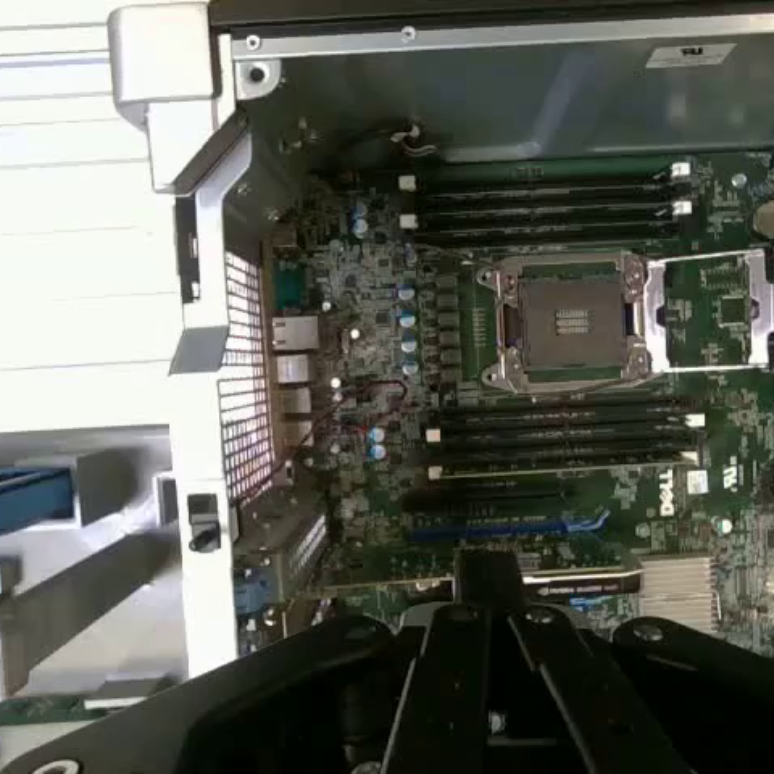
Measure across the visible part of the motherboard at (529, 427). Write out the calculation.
True size ≈ 22.6 cm
Endpoints: (527, 163), (531, 592)
Apparent size = √((531 - 527)² + (592 - 163)²) = 429 px
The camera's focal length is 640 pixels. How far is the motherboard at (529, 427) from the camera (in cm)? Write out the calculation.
Depth = focal length · true size / apparent size = 640 · 22.6 / 429 = 33.7 cm
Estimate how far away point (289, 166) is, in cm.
28.3
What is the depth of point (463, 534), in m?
0.360
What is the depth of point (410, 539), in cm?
35.9
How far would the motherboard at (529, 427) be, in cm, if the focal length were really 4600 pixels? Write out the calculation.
Depth = focal length · true size / apparent size = 4600 · 22.6 / 429 = 242.3 cm
